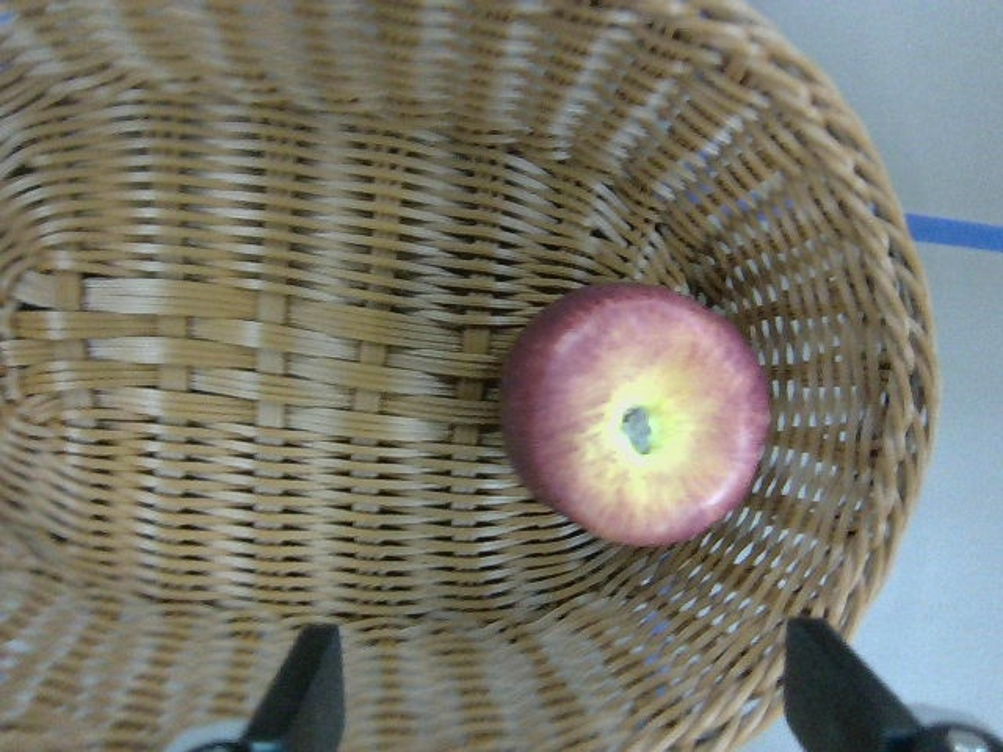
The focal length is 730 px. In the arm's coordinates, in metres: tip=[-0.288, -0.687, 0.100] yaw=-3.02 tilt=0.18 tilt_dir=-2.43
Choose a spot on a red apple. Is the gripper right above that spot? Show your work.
Red apple: at (635, 392)
Spot straight below the gripper: (497, 534)
Gap right in the picture ≈ 0.030 m
Gap up in the picture ≈ 0.053 m
Picture right, in the arm's axes = (cos(yaw), sin(yaw)) = (cos(-3.02), sin(-3.02)) = (-0.993, -0.121)
Picture up, in the arm's axes = (-sin(yaw), cos(yaw)) = (0.121, -0.993)
Move = gap right × picture right + gap up × picture up = 0.030 × (-0.993, -0.121) + 0.053 × (0.121, -0.993) = (-0.023, -0.056) m
Goal = tip + move = (-0.288, -0.687) + (-0.023, -0.056) = (-0.311, -0.743) m
Distance to move = √((-0.023)² + (-0.056)²) = 0.061 m
Lined up (within 0.02 m)? 0.061 ≥ 0.02, so no
